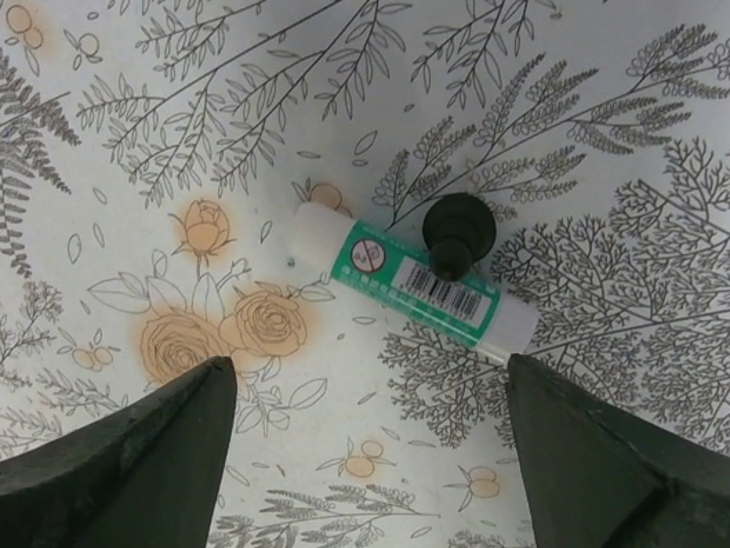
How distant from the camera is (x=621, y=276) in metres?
0.172

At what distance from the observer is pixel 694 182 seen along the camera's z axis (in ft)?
0.515

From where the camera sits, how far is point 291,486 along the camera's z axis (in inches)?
9.52

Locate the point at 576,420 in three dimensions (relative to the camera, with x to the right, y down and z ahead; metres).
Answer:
(0.035, 0.024, 0.098)

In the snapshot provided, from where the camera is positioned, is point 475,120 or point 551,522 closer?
point 551,522

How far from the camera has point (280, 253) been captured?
0.198 meters

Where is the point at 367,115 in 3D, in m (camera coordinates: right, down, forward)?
(0.001, -0.045, 0.172)

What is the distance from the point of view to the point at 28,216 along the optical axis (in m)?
0.217

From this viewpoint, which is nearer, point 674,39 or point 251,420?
point 674,39

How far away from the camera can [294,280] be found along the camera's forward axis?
20.1cm

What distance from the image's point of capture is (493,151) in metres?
0.167

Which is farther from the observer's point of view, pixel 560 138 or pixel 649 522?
pixel 560 138

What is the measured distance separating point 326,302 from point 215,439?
76mm

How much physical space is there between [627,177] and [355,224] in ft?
0.250

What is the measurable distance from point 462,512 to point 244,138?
15.8 centimetres

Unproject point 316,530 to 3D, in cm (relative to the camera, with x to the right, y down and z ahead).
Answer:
(-2.0, 10.9, 24.9)

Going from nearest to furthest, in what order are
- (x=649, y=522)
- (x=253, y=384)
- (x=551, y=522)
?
(x=649, y=522)
(x=551, y=522)
(x=253, y=384)

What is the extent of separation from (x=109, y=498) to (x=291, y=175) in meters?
0.122

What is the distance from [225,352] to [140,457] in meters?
0.132

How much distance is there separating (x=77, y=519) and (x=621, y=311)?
0.154m

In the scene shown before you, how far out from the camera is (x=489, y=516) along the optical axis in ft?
0.731

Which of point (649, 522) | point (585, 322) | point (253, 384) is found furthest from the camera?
point (253, 384)

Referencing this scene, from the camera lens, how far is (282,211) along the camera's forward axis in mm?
191
